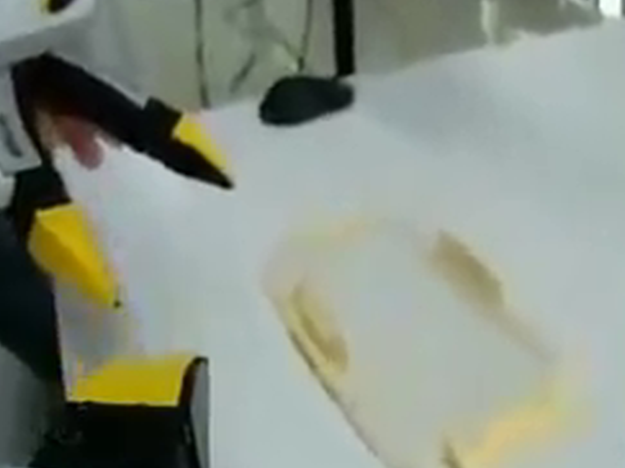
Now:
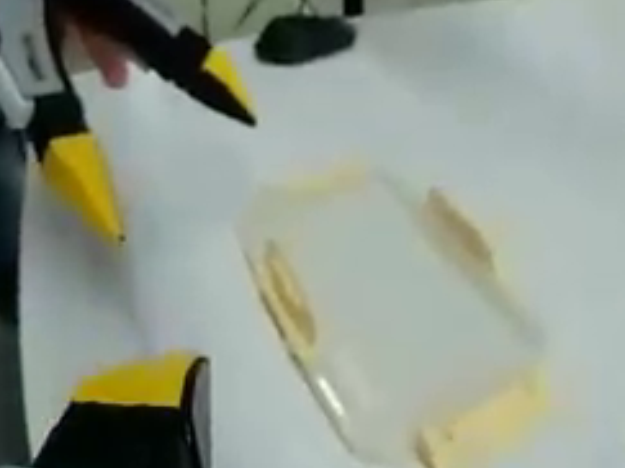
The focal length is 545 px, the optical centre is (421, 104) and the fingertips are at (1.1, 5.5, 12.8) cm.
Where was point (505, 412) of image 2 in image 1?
[525, 423]
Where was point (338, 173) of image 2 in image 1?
[350, 222]
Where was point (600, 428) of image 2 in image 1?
[611, 431]
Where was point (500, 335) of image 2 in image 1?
[514, 356]
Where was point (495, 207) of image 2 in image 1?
[497, 242]
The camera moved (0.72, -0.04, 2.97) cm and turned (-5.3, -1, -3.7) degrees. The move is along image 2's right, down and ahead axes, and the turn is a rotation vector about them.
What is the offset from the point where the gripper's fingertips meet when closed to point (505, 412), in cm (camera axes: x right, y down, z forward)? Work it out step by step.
Same point in image 1: (525, 423)
Lens distortion: too large to triangulate
Estimated depth ≈ 20.6 cm
Right of the camera ≈ 3.6 cm
Down from the camera ≈ 13.3 cm
From the fingertips = (right, down, depth) − fingertips = (3.6, 13.3, 20.6) − (1.1, 5.5, 12.8) = (2.5, 7.8, 7.8) cm
Between the fingers? no
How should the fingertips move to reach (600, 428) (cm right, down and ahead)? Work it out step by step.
Same point in image 1: (611, 431)
Lens distortion: too large to triangulate
Estimated depth ≈ 20.0 cm
Right of the camera ≈ 7.9 cm
Down from the camera ≈ 14.3 cm
From the fingertips = (right, down, depth) − fingertips = (7.9, 14.3, 20.0) − (1.1, 5.5, 12.8) = (6.8, 8.8, 7.2) cm
Between the fingers? no
